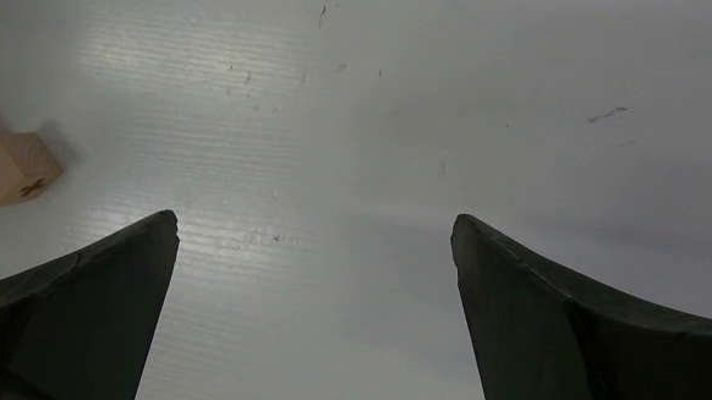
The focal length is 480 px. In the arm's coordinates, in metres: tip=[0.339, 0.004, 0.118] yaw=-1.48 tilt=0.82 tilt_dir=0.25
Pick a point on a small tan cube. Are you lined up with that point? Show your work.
Small tan cube: at (11, 169)
Spot straight below the gripper: (355, 185)
Offset right in the image ~ -0.180 m
Offset up in the image ~ 0.007 m
Image right, in the arm's axes = (cos(yaw), sin(yaw)) = (cos(-1.48), sin(-1.48)) = (0.091, -0.996)
Image up, in the arm's axes = (-sin(yaw), cos(yaw)) = (0.996, 0.091)
Move = offset right * image right + offset up * image up = -0.180 * (0.091, -0.996) + 0.007 * (0.996, 0.091) = (-0.009, 0.180) m
New position = tip + move = (0.339, 0.004) + (-0.009, 0.180) = (0.330, 0.184) m
Distance to move = sqrt((-0.009)**2 + 0.180**2) = 0.180 m
Lined up (within 0.02 m)? 0.180 >= 0.02, so no
